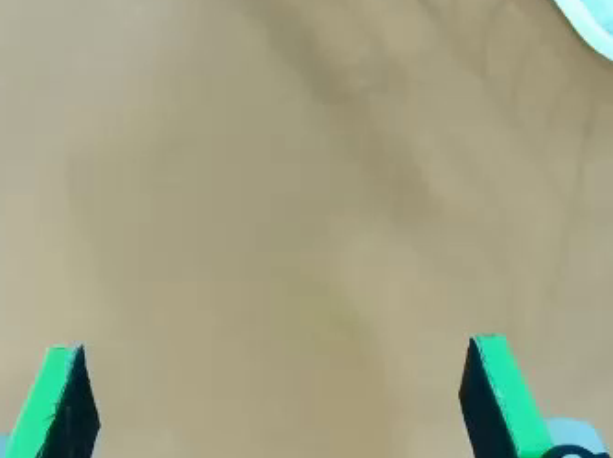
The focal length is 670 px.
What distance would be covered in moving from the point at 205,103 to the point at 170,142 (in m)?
0.02

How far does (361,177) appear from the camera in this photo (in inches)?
11.75

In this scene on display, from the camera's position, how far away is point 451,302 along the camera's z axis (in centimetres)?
29.5

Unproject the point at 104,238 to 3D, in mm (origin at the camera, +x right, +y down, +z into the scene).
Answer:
(-95, 5, 306)

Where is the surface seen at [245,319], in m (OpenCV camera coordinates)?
(-0.027, 0.041, 0.301)

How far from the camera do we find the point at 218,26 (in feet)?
1.00

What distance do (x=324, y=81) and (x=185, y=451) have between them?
186mm

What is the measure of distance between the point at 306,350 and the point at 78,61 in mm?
178

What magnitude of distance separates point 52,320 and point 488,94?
0.766ft

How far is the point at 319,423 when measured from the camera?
0.30 metres

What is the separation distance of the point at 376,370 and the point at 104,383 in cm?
12.8

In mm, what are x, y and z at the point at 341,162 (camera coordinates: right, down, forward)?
(16, -30, 299)

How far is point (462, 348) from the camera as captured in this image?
0.967 feet

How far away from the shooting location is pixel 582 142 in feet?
0.96

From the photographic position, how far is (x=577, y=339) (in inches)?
11.47

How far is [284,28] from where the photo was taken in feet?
0.99

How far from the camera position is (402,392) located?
296 millimetres

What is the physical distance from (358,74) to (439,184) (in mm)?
62
